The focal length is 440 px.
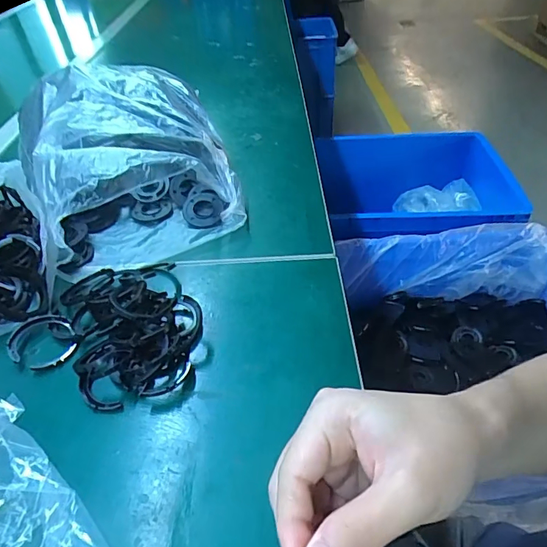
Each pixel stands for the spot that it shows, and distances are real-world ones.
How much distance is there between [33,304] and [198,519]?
0.795 feet

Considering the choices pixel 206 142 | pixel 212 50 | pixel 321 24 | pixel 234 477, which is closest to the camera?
pixel 234 477

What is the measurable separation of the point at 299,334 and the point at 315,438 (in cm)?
15.2

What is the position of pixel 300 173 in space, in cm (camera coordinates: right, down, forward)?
(3.2, -11.9, 52.7)

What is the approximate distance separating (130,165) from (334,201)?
41.38 inches

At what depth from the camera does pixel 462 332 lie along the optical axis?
2.762 ft

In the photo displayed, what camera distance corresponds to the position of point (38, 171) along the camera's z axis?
0.41m

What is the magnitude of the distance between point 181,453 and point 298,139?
42.4cm

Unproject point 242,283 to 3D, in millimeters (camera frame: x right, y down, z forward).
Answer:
(-28, 9, 400)

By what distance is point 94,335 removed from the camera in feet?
1.17

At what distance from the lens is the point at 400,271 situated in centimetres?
93.3

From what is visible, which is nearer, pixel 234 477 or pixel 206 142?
pixel 234 477

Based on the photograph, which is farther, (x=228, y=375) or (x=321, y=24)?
(x=321, y=24)

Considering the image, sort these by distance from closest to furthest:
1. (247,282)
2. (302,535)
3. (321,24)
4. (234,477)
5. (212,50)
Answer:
1. (302,535)
2. (234,477)
3. (247,282)
4. (212,50)
5. (321,24)

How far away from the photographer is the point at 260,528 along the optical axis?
0.824ft

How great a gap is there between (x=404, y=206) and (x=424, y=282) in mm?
399

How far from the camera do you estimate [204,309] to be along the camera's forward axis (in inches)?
14.91

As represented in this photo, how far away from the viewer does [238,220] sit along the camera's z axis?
1.490ft

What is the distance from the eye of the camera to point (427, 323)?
2.906 ft

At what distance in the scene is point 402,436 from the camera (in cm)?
20.4

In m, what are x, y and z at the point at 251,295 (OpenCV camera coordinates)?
(-0.019, 0.019, 0.387)

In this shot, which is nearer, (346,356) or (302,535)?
(302,535)

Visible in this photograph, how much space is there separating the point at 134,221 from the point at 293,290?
195mm
